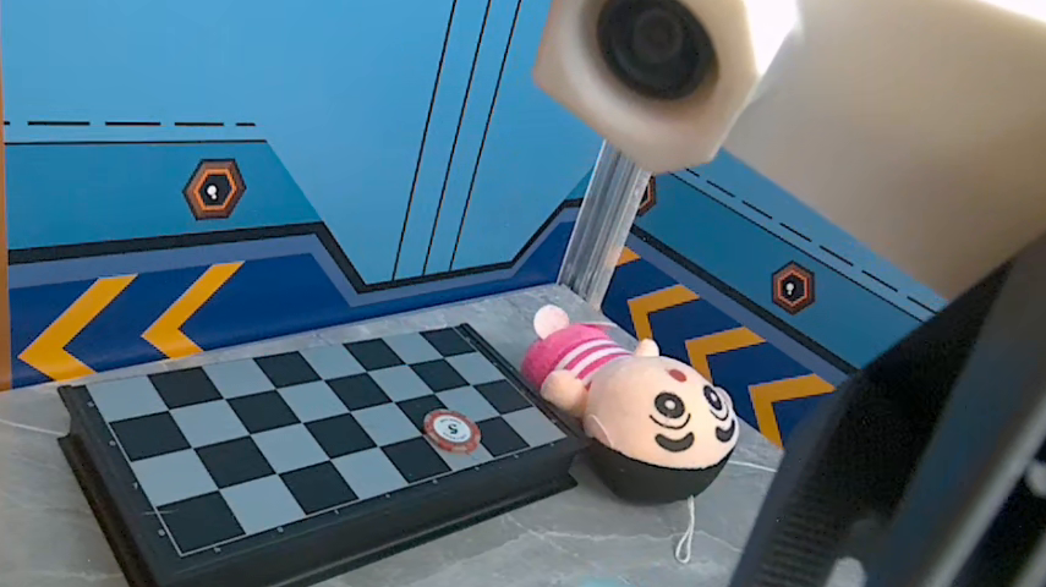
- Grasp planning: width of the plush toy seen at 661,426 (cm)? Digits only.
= 9.2
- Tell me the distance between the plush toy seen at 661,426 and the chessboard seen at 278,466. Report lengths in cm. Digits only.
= 26.1
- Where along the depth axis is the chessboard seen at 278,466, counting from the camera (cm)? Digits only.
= 48.5
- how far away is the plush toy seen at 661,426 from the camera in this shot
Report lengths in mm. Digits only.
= 575
